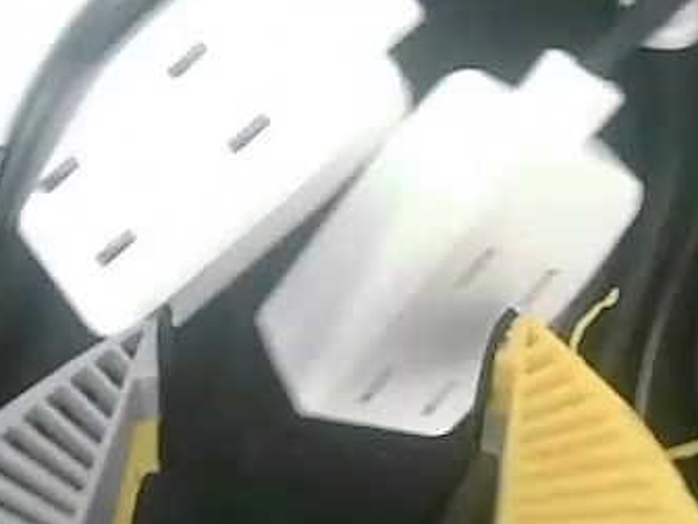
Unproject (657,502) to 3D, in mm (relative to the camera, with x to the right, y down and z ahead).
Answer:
(30, 23, 96)

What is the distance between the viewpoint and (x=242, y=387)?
0.149m

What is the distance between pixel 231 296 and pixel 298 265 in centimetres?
1.5

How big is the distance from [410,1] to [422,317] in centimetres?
4.1

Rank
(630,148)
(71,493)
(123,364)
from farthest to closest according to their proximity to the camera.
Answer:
(630,148)
(123,364)
(71,493)

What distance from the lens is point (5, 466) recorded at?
9.4 cm

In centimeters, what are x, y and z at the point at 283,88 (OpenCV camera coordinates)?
(-0.8, -2.1, 11.3)

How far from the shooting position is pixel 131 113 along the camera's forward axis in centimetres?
11.4

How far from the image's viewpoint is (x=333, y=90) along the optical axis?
114mm

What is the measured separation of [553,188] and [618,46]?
20mm

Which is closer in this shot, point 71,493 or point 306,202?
point 71,493

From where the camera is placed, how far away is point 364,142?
4.69 inches

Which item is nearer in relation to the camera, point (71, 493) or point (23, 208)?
point (71, 493)

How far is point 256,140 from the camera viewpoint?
115 mm

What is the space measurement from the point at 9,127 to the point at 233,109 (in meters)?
0.028

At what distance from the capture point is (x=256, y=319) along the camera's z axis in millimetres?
145

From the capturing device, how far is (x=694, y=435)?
0.161m

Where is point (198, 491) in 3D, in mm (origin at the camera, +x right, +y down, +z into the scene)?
(-25, 38, 157)

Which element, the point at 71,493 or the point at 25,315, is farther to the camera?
the point at 25,315

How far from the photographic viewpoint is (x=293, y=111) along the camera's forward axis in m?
0.114

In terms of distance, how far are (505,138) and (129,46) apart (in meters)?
0.047

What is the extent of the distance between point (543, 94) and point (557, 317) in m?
0.042

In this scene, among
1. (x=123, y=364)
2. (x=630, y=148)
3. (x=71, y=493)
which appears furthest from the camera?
(x=630, y=148)
